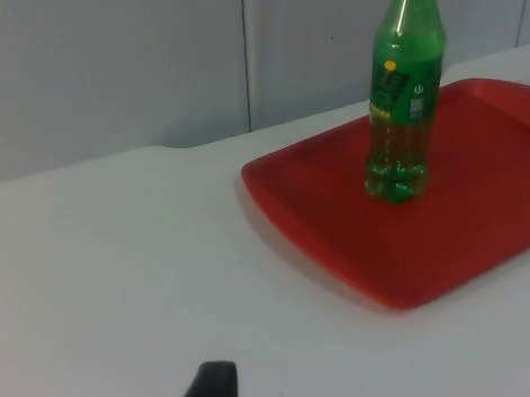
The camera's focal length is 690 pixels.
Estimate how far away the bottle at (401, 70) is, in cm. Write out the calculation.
Actual span ≈ 5.8 cm
Edges: (373, 67), (440, 75)
Span in pixels = sqrt((440 - 373)^2 + (75 - 67)^2) = 67 px
Depth = focal length * actual span / span in pixels = 690 * 5.8 / 67 = 59.7 cm
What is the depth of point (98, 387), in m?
0.524
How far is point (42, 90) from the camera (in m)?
0.708
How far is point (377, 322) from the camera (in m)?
0.567
